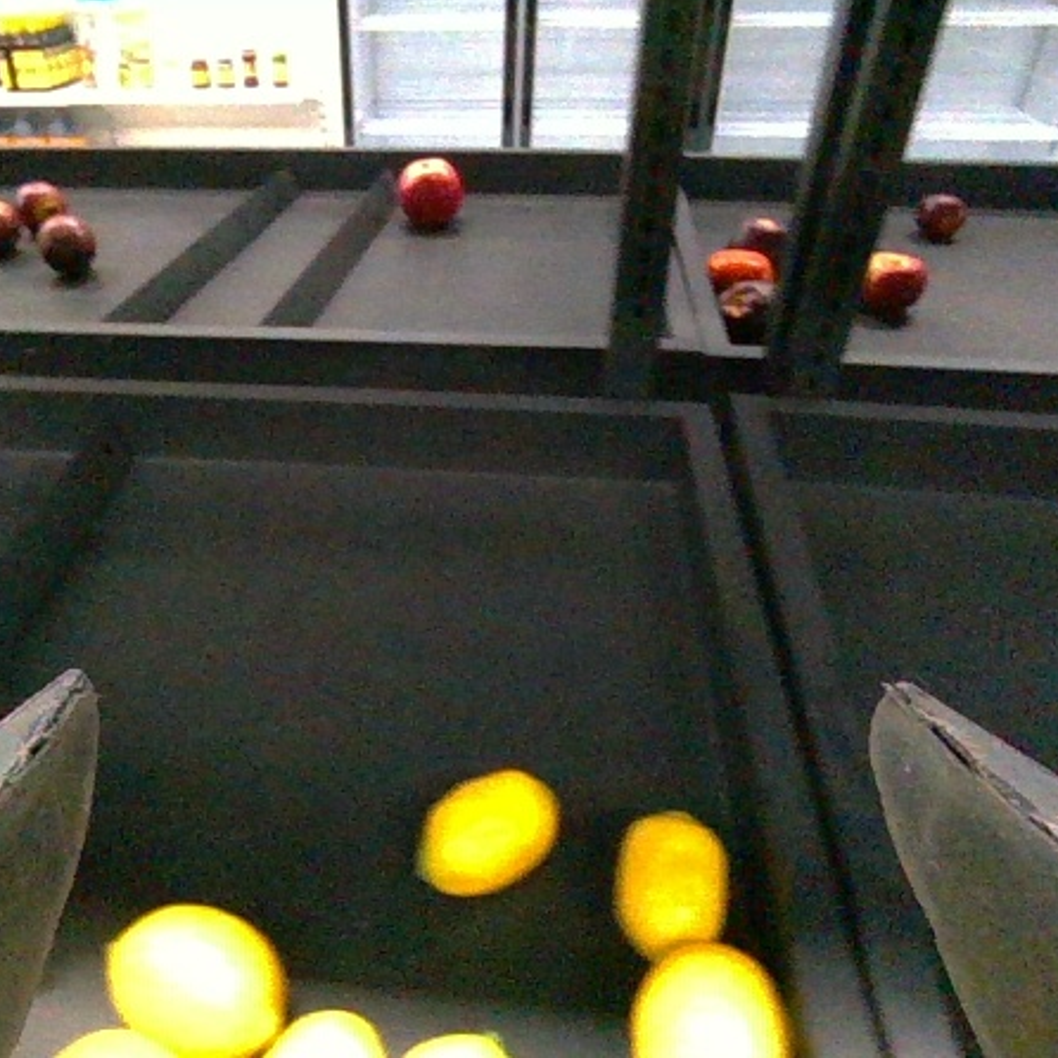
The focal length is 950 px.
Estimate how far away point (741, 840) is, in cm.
53.5
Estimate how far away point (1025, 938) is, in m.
0.079
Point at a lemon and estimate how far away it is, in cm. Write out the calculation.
Pixel: (193, 973)
Edges: (107, 980), (285, 980)
Size in pixels = 285 − 107 = 178 px
Real size ≈ 8.5 cm
Depth = focal length × real size ÷ size in pixels = 950 × 8.5 ÷ 178 = 45.4 cm
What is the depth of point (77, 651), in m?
0.691
